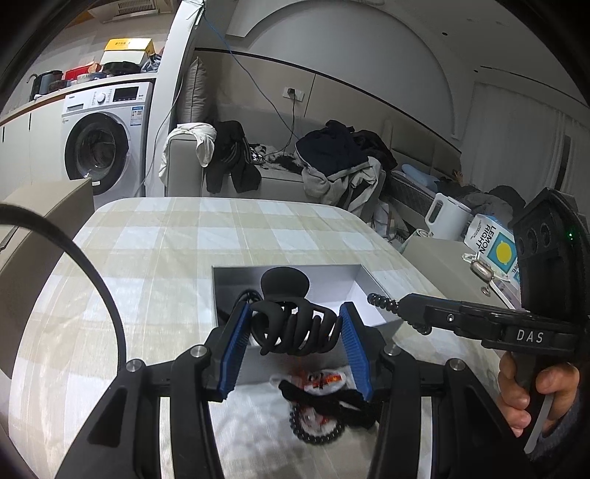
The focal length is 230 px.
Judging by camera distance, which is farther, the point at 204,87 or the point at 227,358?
the point at 204,87

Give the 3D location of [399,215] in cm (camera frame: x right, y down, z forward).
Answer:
(95.3, -33.1, 189.5)

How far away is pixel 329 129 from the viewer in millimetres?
1297

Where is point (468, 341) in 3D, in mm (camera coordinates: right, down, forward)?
(287, 149, 274)

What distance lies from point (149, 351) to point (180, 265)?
141 mm

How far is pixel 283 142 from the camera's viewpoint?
1.46 metres

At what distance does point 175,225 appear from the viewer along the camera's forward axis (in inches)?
14.68

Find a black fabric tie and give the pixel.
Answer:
(331, 401)

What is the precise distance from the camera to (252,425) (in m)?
0.14

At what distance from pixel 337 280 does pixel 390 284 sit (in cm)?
14.9

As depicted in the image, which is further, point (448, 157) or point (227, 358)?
point (448, 157)

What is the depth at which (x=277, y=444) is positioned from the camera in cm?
13.2

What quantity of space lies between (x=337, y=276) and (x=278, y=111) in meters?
1.74

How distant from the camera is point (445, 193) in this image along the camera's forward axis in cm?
176.7

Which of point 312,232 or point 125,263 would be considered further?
point 312,232

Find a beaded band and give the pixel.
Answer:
(317,430)

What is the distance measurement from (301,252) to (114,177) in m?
1.15

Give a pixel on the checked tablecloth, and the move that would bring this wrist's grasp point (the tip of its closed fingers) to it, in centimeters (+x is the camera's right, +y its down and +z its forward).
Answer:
[147, 258], offset (-21.5, -2.6, 15.0)

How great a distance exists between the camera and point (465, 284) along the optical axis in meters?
0.34

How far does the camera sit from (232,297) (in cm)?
23.3
